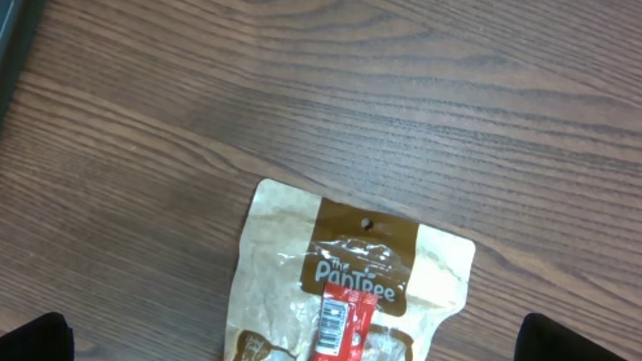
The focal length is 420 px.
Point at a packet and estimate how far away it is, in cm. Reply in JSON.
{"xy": [316, 242], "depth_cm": 27.0}
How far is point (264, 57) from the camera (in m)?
0.285
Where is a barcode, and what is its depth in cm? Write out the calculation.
Pixel: (333, 309)
Opposite edges: (328, 353), (336, 300)
Size in pixels = √((336 - 328)² + (353 - 300)²) = 54 px
Actual size ≈ 3.2 cm
Depth = focal length · actual size / size in pixels = 420 · 3.2 / 54 = 24.9 cm
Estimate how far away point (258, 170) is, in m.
0.287
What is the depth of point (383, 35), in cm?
28.5
